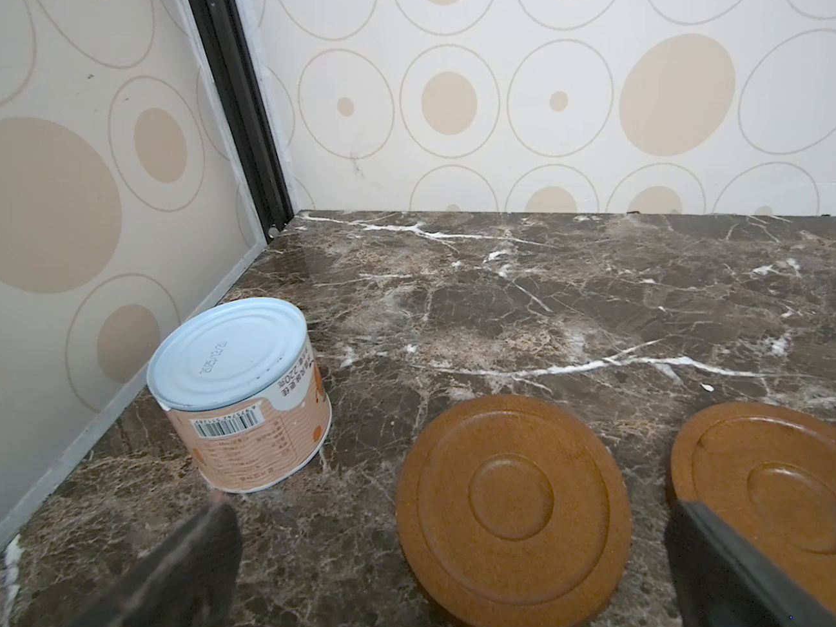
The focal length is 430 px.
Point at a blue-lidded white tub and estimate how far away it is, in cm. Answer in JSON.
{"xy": [235, 383], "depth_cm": 20.2}
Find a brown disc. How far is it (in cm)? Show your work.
Position in the image: (514, 519)
Endpoints: (396, 517), (630, 517)
Size in pixels = 630 - 396 = 234 px
Real size ≈ 10.6 cm
Depth = focal length · real size / size in pixels = 430 · 10.6 / 234 = 19.5 cm
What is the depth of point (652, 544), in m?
0.20
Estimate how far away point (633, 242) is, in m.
0.40
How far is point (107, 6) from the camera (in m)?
0.33
